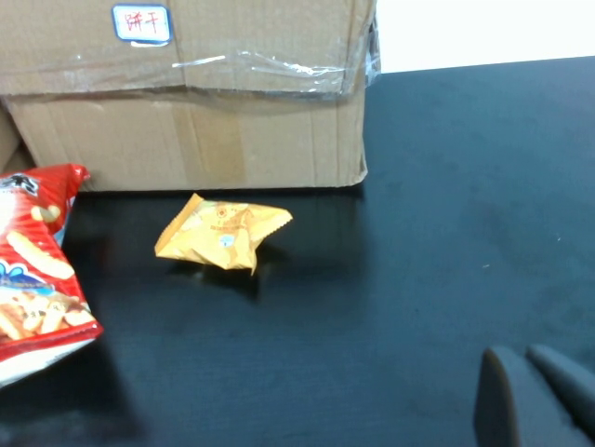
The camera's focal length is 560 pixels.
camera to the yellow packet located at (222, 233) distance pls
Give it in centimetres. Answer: 42.0 centimetres
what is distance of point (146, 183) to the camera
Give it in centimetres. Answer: 49.3 centimetres
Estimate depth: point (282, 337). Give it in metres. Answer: 0.377 metres
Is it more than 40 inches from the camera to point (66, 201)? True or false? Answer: false
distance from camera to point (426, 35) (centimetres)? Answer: 63.2 centimetres
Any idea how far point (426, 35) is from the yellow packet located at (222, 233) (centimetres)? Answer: 36.5 centimetres
